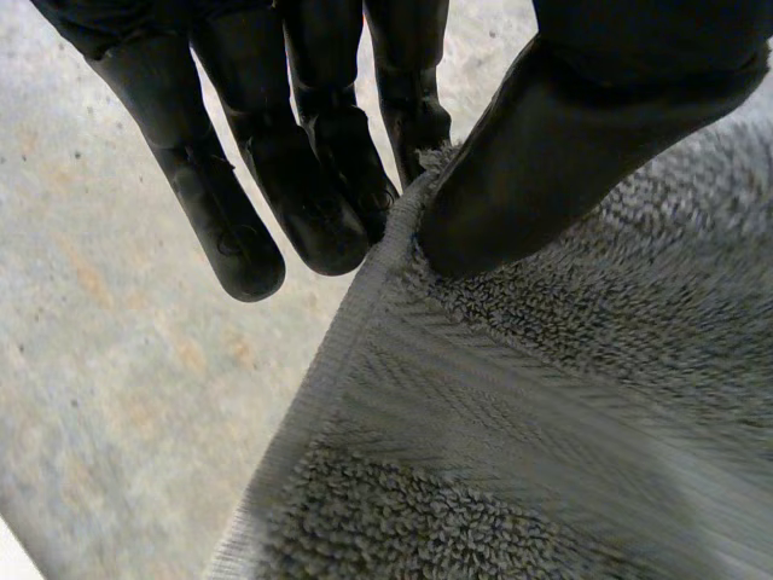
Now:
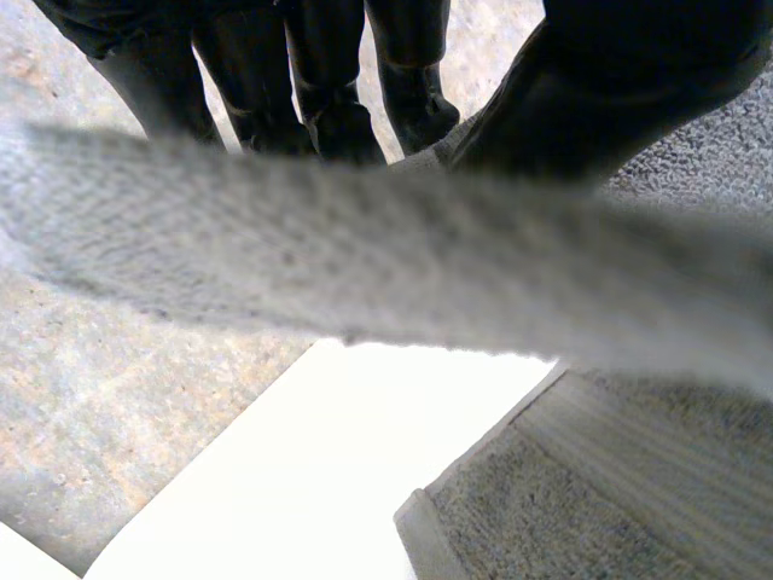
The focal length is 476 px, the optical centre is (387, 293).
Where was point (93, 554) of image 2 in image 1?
out of view
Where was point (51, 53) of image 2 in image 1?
[258, 337]
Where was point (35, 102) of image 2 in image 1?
[242, 374]
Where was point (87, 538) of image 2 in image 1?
out of view
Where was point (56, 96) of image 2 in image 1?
[256, 368]
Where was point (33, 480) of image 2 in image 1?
out of view
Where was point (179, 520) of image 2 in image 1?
out of view
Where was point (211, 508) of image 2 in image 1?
out of view
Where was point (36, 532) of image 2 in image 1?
out of view
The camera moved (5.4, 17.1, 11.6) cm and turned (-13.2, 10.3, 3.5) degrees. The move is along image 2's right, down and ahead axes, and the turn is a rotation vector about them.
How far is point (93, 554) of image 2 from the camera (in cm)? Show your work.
Same point in image 1: out of view, so can't triangulate
Estimated depth ≈ 49.9 cm
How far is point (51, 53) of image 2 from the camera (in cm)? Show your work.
Same point in image 1: (258, 337)
Lens distortion: small
Without the rotation = (258, 337) rotated by (13.2, -10.3, -3.5) degrees = (159, 237)
Parallax in y = 237 - 53 = 184 px
Pixels from centre = 237 - 293 = -56 px
Depth = (focal length × move down - pixels from centre × move ahead) / parallax = (476 × 17.1 - (-56) × 11.6) / 184 = (8139.6 - (-649.6)) / 184 = 8789.2 / 184 = 47.8 cm
